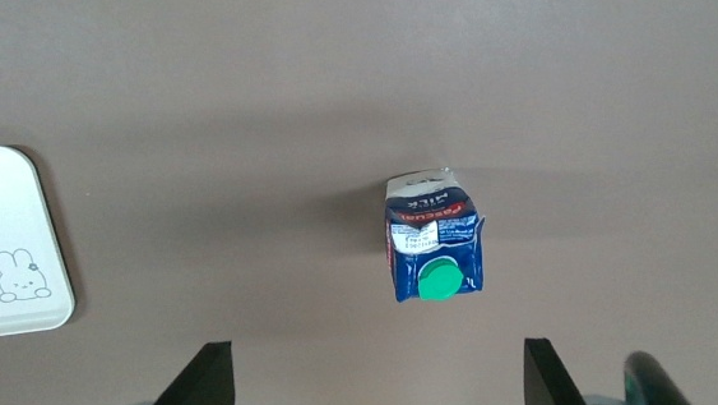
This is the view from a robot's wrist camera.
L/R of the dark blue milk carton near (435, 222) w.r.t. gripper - Right.
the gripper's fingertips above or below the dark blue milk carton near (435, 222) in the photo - Below.
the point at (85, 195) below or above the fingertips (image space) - Above.
